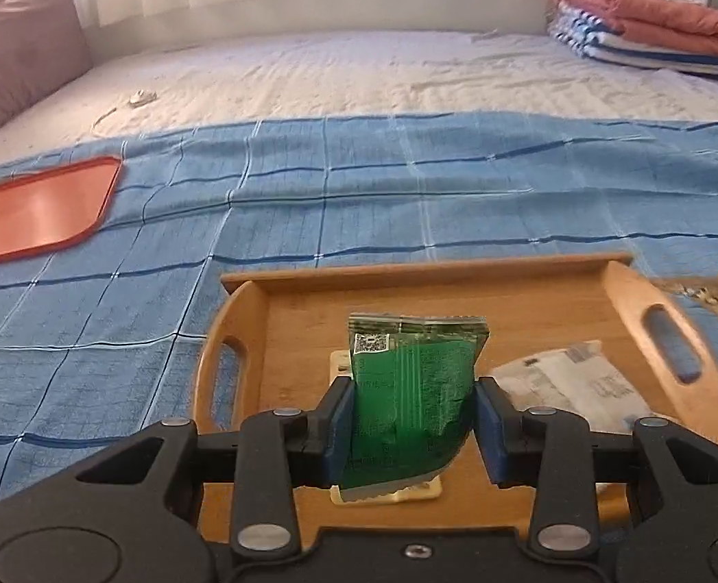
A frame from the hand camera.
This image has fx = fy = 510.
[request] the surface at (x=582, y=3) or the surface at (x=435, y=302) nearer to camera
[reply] the surface at (x=435, y=302)
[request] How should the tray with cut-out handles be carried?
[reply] Level, by both handles
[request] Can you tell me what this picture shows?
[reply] A gripper holds a green packet above a wooden tray on a bed with a blue checked cover, with a red tray off to the left.
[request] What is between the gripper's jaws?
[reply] A green packet
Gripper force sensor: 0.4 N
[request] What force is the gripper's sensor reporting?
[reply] 0.4 N
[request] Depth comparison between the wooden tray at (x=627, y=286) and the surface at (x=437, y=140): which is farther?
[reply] the surface at (x=437, y=140)
